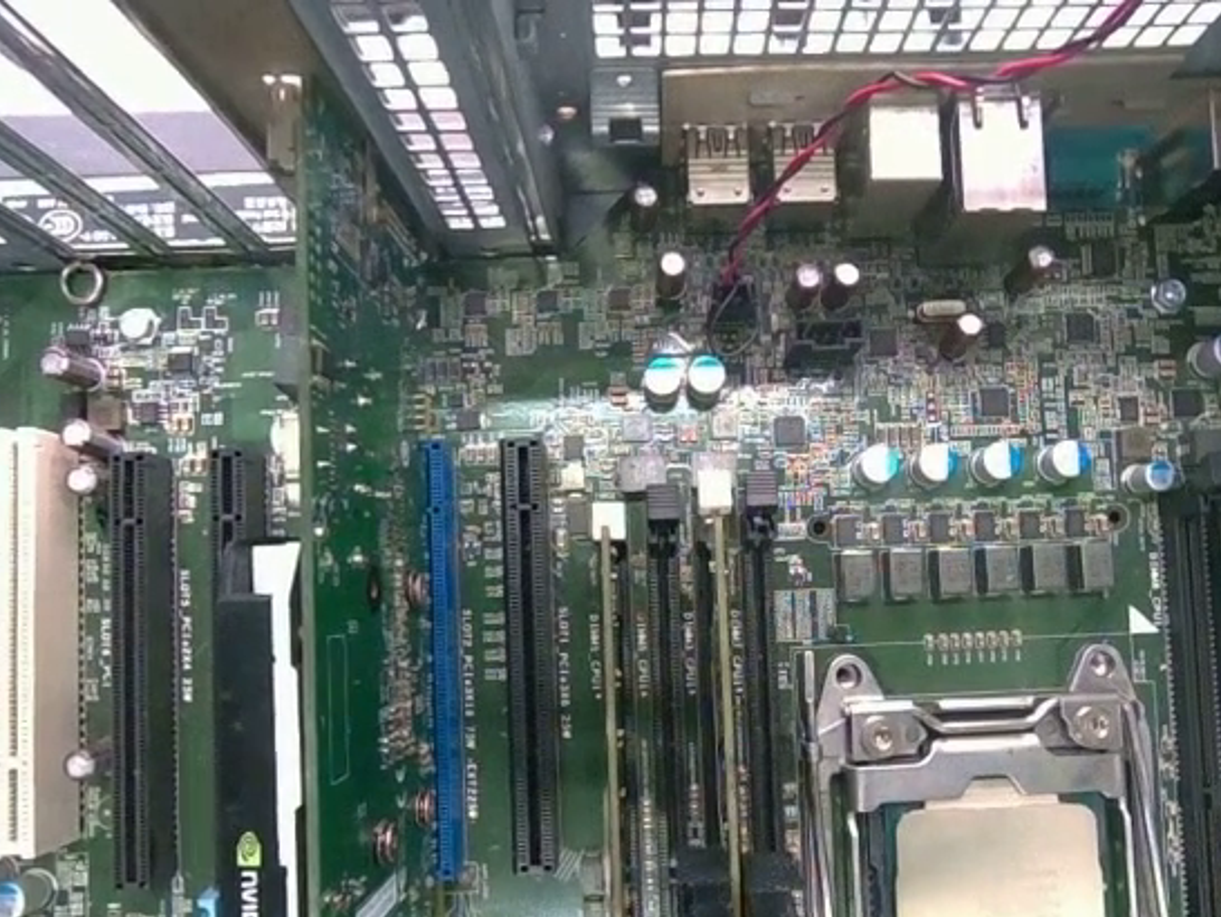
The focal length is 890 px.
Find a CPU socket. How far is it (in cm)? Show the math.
Location: (991, 875)
Endpoints: (806, 842), (1157, 830)
Apparent span = √((1157 − 806)² + (842 − 830)²) = 351 px
True span ≈ 7.5 cm
Distance = focal length × true span ÷ apparent span = 890 × 7.5 ÷ 351 = 19.0 cm
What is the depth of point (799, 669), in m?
0.19
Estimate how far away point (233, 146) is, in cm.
14.8
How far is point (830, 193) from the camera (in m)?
0.18
